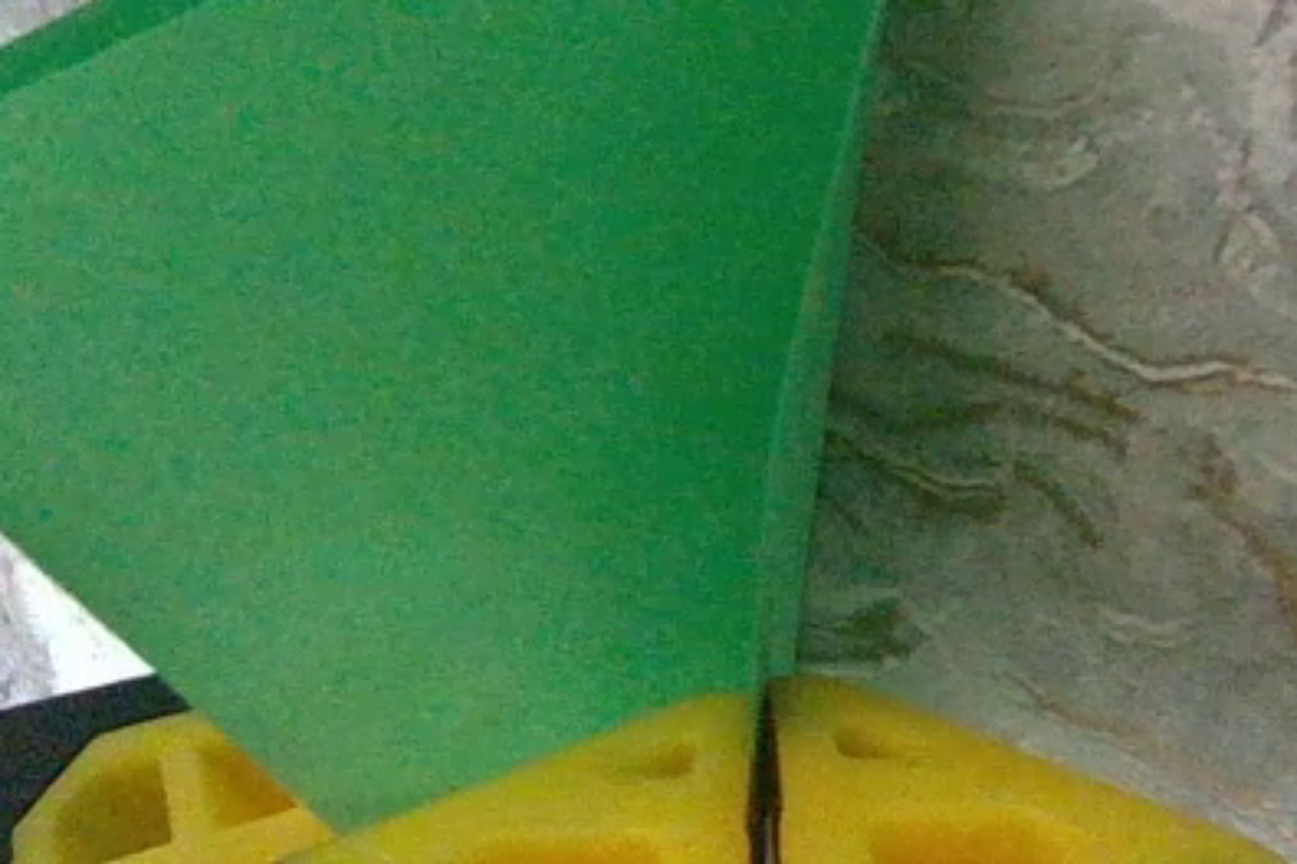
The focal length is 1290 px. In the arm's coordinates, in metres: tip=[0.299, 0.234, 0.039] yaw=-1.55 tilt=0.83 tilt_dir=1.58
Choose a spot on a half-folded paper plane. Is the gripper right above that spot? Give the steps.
Half-folded paper plane: pixel (454, 326)
Where the gripper would land: (974, 597)
Error right in the picture: about -0.014 m
Error up in the picture: about 0.034 m
Picture right, in the arm's axes = (cos(yaw), sin(yaw)) = (cos(-1.55), sin(-1.55)) = (0.021, -1.000)
Picture up, in the arm's axes = (-sin(yaw), cos(yaw)) = (1.000, 0.021)
Move = error right * picture right + error up * picture up = -0.014 * (0.021, -1.000) + 0.034 * (1.000, 0.021) = (0.034, 0.015) m
Target = tip + move = (0.299, 0.234) + (0.034, 0.015) = (0.333, 0.249) m
Length of the move = sqrt(0.034^2 + 0.015^2) = 0.037 m
Lined up (within 0.02 m)? 0.037 >= 0.02, so no
